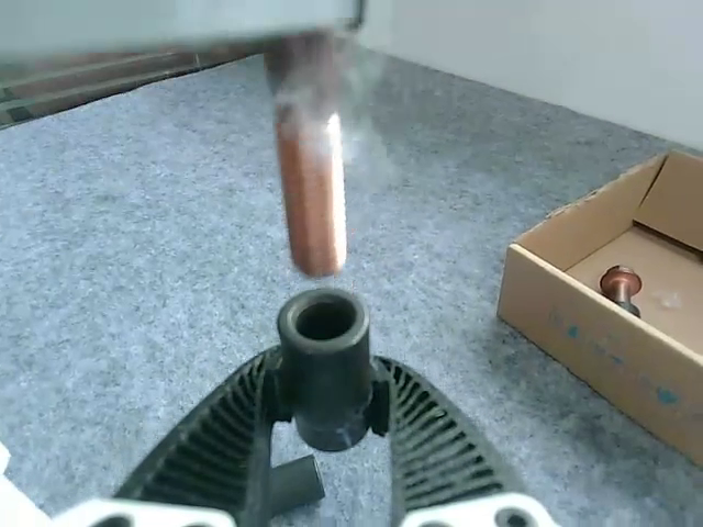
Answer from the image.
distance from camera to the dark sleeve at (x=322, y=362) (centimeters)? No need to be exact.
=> 10 cm
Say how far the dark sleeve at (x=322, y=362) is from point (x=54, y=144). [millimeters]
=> 509 mm
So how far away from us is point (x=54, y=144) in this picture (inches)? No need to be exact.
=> 19 in
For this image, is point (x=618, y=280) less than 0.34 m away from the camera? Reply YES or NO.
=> YES
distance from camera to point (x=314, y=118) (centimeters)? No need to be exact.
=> 7 cm
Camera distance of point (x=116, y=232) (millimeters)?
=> 365 mm
